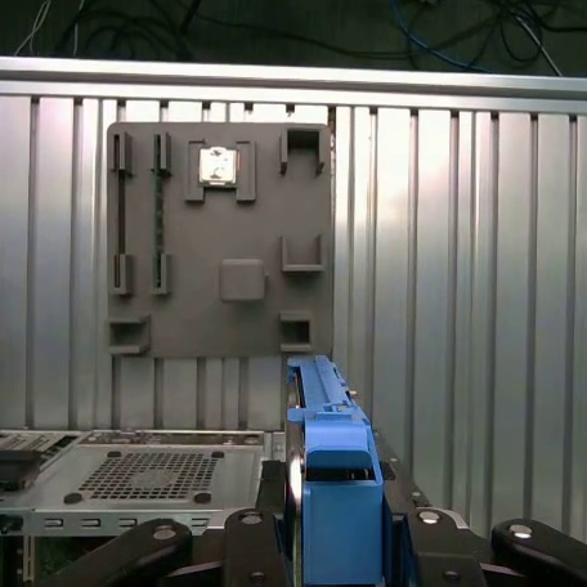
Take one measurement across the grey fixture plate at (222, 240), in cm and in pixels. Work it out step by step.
Physical size: about 21.5 cm
Edges: (220, 124), (220, 355)
Size in pixels = 355 - 124 = 231 px
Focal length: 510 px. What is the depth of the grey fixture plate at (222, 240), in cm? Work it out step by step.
Distance from the camera = focal length * physical size / size in pixels = 510 * 21.5 / 231 = 47.5 cm
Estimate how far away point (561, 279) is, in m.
0.497
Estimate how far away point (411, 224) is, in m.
0.492
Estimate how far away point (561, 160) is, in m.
0.498
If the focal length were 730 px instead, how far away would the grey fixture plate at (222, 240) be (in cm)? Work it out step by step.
Distance from the camera = focal length * physical size / size in pixels = 730 * 21.5 / 231 = 67.9 cm
